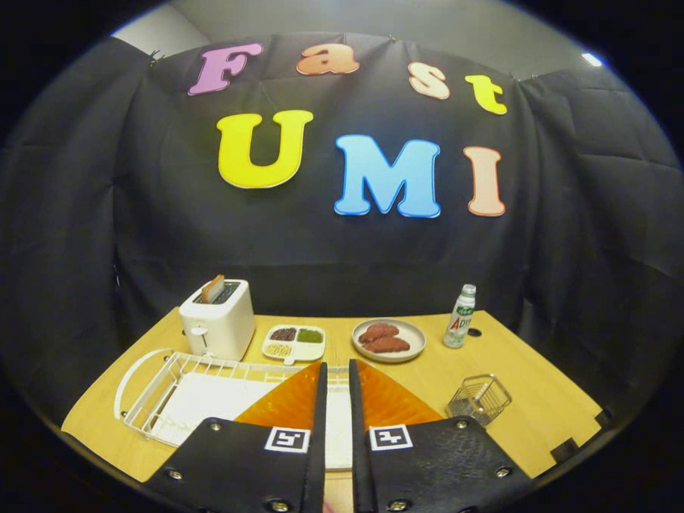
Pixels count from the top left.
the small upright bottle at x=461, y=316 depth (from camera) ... 58.5 centimeters
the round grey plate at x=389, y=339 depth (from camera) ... 63.7 centimeters
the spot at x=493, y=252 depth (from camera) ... 85.9 centimeters
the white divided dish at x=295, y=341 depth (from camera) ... 61.0 centimeters
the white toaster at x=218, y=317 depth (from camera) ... 45.2 centimeters
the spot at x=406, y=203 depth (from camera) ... 80.4 centimeters
